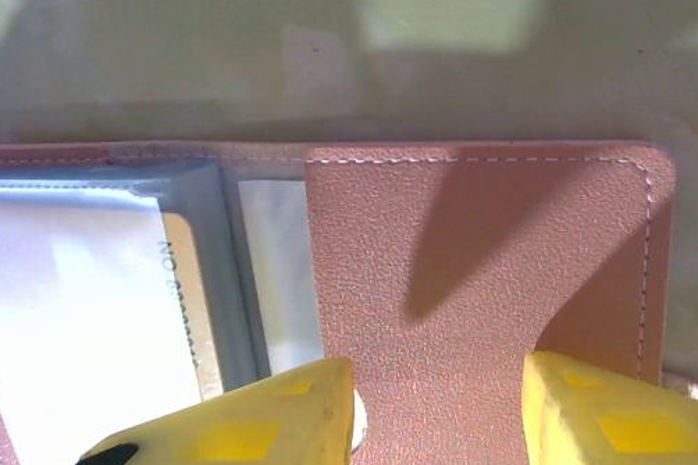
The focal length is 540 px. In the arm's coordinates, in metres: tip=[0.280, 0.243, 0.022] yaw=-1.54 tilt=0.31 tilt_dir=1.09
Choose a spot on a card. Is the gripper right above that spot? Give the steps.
Card: at (189, 295)
Going straight down, the gripper lands at: (445, 363)
Gap right in the picture ≈ -0.044 m
Gap up in the picture ≈ 0.014 m
Picture right, in the arm's axes = (cos(yaw), sin(yaw)) = (cos(-1.54), sin(-1.54)) = (0.031, -1.000)
Picture up, in the arm's axes = (-sin(yaw), cos(yaw)) = (1.000, 0.031)
Move = gap right × picture right + gap up × picture up = -0.044 × (0.031, -1.000) + 0.014 × (1.000, 0.031) = (0.013, 0.044) m
Target = tip + move = (0.280, 0.243) + (0.013, 0.044) = (0.293, 0.287) m
Distance to move = √(0.013² + 0.044²) = 0.046 m
Lined up (within 0.02 m)? 0.046 ≥ 0.02, so no
